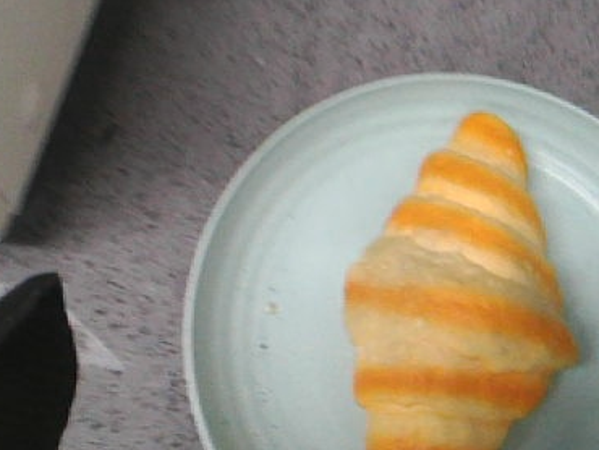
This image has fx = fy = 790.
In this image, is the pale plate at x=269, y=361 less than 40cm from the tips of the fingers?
Yes.
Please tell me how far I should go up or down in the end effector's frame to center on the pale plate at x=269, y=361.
Down: 12.4cm.
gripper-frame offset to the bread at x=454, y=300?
Right: 3.7cm; down: 8.3cm; forward: 12.8cm.
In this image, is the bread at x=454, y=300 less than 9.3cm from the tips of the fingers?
No.
